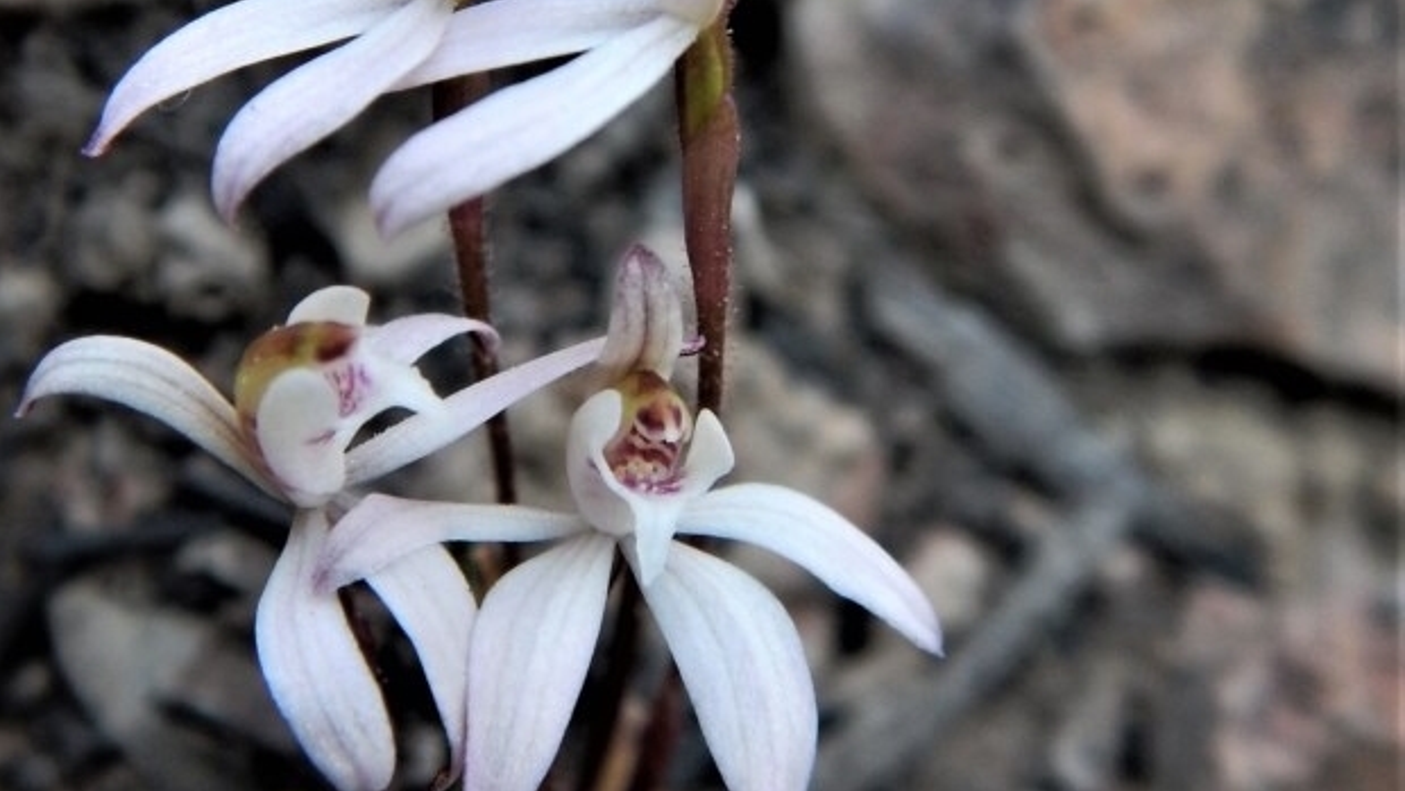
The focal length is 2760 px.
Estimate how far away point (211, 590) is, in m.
0.144
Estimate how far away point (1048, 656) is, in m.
0.162
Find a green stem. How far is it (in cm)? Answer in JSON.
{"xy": [708, 191], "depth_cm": 10.8}
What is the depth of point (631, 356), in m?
0.110
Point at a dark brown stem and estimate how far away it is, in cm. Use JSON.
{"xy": [477, 284], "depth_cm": 11.6}
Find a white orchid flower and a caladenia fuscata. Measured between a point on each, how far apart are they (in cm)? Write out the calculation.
White orchid flower: at (678, 583), depth ≈ 11.0 cm
Caladenia fuscata: at (612, 384), depth ≈ 11.1 cm
Gap in the image plane ≈ 0.8 cm
Depth gap = 11.1 − 11.0 = 0.1 cm
Straight-line distance = √(gap in the image plane² + depth gap²) = √(0.8² + 0.1²) = 0.8 cm
